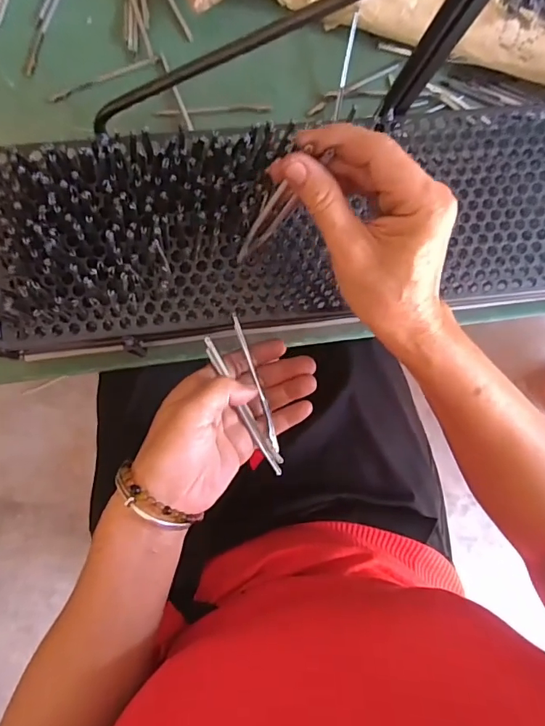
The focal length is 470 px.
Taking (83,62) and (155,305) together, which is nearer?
(155,305)

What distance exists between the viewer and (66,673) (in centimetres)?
28.7

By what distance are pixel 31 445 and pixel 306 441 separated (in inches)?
29.29

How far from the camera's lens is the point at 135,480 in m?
0.284

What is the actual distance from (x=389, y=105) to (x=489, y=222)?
0.551 feet

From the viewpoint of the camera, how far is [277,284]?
0.345 meters

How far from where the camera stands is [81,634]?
0.293 metres

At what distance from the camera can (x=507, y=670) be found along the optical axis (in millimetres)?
237

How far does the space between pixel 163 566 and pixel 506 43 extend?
0.513 metres

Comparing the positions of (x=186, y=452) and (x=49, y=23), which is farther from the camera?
(x=49, y=23)

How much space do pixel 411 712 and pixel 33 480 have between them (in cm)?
96.6

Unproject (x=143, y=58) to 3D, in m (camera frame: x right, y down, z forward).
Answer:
(-0.116, -0.268, 0.427)

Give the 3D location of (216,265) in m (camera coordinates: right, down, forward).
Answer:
(-0.042, -0.069, 0.341)

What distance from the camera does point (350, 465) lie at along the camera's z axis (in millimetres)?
470

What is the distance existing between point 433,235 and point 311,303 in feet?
0.371

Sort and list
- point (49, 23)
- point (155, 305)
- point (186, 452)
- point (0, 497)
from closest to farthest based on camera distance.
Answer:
point (186, 452) → point (155, 305) → point (49, 23) → point (0, 497)

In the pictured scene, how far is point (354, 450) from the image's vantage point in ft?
1.552

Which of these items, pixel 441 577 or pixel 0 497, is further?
pixel 0 497

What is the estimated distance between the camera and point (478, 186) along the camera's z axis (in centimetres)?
45.1

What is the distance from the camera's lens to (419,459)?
48.1cm

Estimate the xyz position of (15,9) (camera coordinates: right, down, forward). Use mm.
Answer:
(-223, -304, 413)

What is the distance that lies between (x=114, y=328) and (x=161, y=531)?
14.4cm

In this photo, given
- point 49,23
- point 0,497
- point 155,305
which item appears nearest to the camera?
point 155,305
